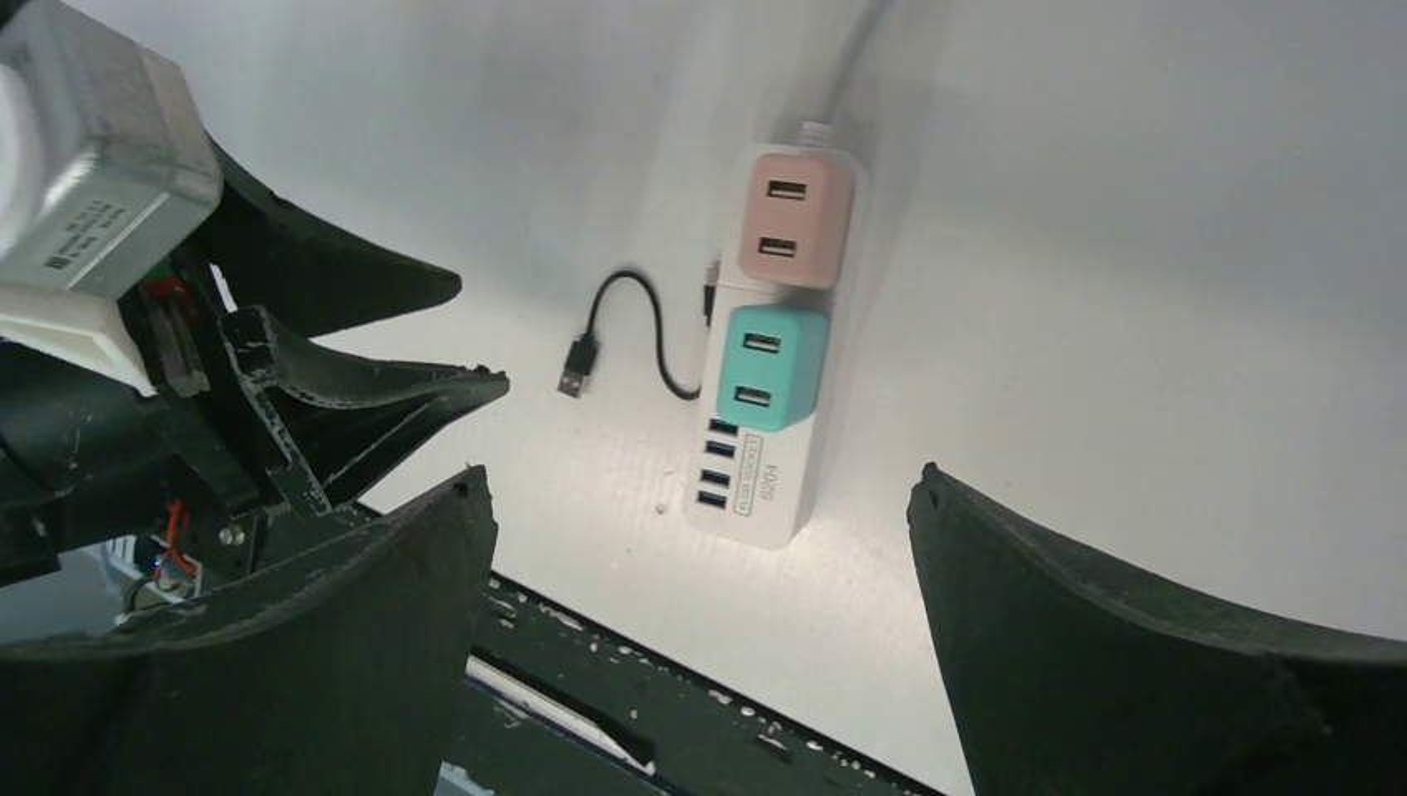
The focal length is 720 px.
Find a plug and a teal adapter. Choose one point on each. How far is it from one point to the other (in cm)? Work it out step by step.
Plug: at (803, 183), depth ≈ 22.3 cm
Teal adapter: at (774, 355), depth ≈ 23.2 cm
Difference across the image ≈ 5.4 cm
Depth difference = 23.2 - 22.3 = 0.9 cm
Straight-line distance = sqrt(difference across the image^2 + depth difference^2) = sqrt(5.4^2 + 0.9^2) = 5.5 cm
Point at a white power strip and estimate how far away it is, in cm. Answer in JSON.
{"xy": [759, 518], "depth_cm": 29.0}
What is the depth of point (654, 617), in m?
0.347
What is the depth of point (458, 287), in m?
0.295
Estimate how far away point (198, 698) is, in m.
0.061
